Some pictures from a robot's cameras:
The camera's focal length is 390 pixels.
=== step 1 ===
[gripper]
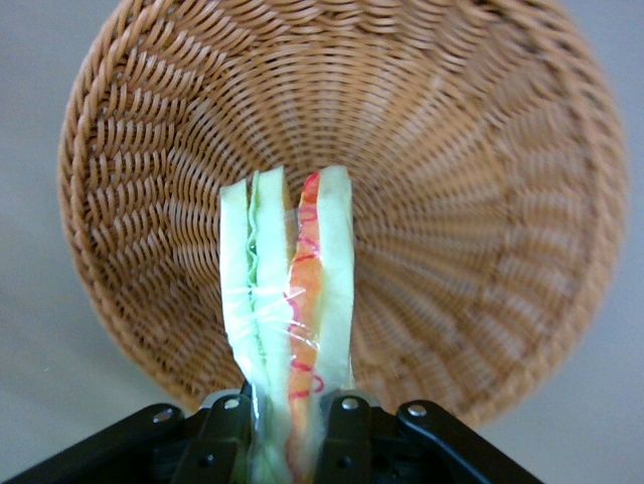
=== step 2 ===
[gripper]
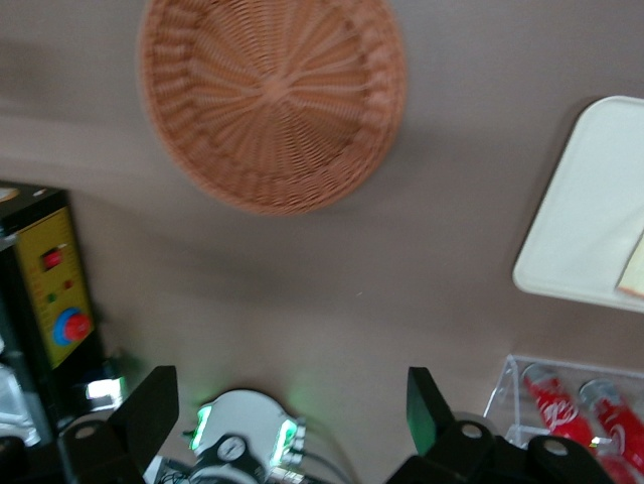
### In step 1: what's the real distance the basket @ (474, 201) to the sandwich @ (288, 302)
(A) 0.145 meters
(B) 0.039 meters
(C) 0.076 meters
(A) 0.145 meters

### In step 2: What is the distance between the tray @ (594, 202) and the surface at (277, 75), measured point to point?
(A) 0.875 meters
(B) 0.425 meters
(B) 0.425 meters

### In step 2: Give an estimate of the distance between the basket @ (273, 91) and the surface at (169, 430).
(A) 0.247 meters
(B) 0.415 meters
(B) 0.415 meters

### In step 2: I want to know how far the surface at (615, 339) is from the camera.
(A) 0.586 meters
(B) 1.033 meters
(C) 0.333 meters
(A) 0.586 meters

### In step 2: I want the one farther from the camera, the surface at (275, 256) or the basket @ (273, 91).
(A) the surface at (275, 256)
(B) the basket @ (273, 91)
(A) the surface at (275, 256)

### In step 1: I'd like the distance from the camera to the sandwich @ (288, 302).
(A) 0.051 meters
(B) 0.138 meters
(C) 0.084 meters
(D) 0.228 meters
(B) 0.138 meters

